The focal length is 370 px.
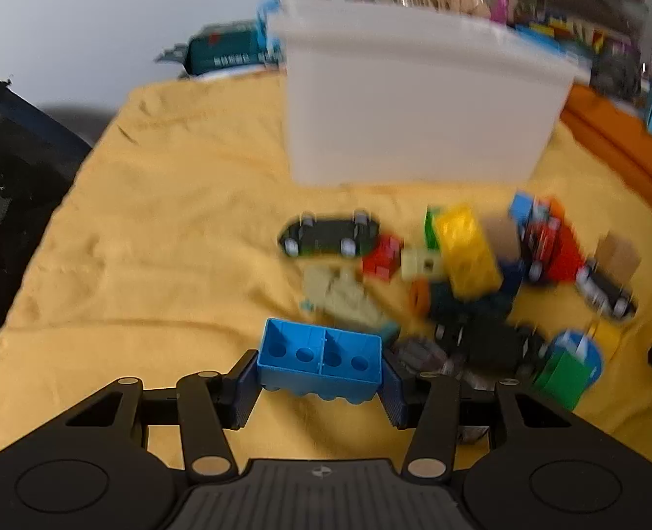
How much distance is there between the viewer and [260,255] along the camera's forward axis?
0.232 metres

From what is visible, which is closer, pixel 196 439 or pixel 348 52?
pixel 196 439

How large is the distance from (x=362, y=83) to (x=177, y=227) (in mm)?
166

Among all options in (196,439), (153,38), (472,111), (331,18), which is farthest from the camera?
(153,38)

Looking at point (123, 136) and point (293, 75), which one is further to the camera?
point (123, 136)

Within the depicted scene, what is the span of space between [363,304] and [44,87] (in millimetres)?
967

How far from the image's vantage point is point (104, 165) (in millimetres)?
307

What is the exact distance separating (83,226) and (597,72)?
658mm

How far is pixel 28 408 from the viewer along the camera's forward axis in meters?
0.137

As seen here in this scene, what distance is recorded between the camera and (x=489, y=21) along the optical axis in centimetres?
50.9

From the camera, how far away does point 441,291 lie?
0.653ft

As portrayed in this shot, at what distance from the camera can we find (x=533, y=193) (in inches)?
12.29

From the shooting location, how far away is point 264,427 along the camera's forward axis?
15.2 cm

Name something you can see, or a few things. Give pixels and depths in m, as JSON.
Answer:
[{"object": "blue brick", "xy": [319, 359], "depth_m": 0.132}]

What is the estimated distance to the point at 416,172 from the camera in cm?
29.9

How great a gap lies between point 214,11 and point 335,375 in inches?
31.66

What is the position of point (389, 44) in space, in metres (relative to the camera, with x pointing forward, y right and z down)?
(0.204, 0.042, -0.143)

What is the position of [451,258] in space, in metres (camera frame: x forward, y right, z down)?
(0.196, 0.070, -0.004)
